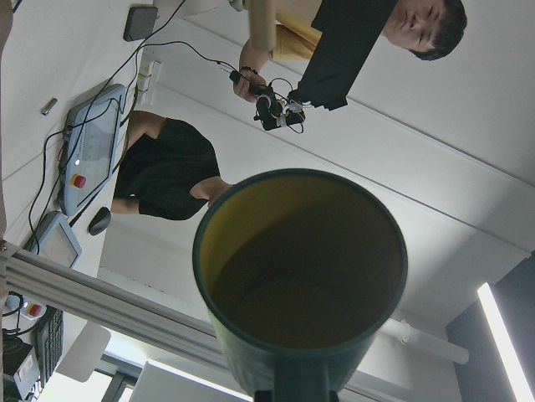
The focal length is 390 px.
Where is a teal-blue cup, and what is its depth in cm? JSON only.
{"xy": [299, 253], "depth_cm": 20.2}
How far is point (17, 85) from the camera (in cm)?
61.0
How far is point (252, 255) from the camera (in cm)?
19.7
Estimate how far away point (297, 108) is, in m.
1.06
